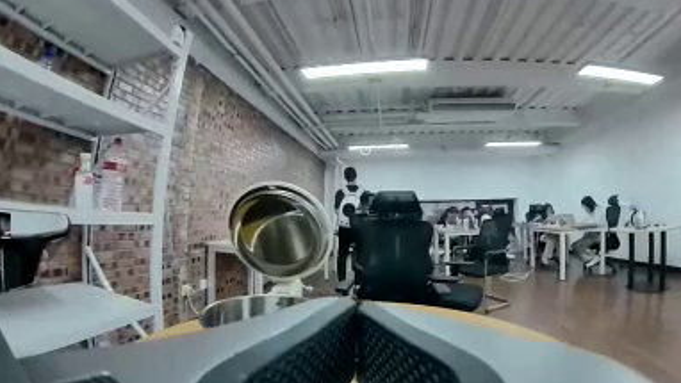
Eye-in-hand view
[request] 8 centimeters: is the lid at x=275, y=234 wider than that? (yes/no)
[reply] yes
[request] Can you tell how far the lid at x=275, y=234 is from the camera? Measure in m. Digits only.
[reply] 0.295
